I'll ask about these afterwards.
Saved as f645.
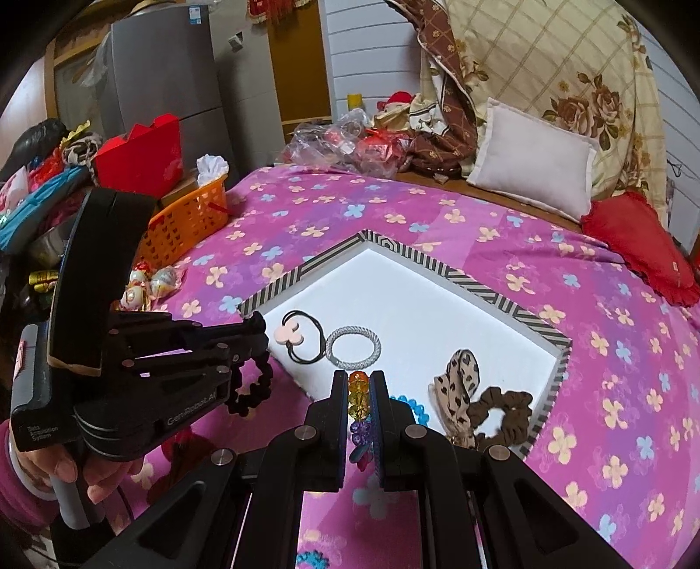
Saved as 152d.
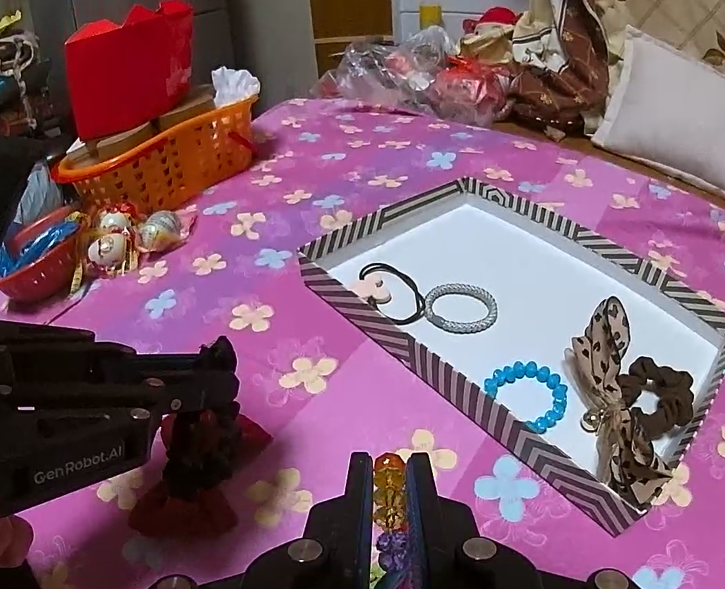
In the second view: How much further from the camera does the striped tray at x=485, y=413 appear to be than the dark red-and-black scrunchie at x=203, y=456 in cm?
5

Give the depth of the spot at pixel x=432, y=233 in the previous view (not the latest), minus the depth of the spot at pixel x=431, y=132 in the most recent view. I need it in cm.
-28

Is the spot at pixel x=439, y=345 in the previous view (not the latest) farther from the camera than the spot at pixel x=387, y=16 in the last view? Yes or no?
No

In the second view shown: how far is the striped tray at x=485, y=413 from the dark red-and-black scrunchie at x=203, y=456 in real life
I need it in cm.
16

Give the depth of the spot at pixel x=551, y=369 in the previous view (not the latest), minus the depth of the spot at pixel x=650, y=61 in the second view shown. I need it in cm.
-47

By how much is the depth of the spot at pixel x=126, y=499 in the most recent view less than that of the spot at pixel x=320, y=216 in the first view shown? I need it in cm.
30

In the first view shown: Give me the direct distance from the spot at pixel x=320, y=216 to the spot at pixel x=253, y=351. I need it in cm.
41

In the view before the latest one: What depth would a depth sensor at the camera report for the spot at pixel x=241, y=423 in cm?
24

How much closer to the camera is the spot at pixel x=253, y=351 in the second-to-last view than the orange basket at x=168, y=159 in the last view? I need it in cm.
35

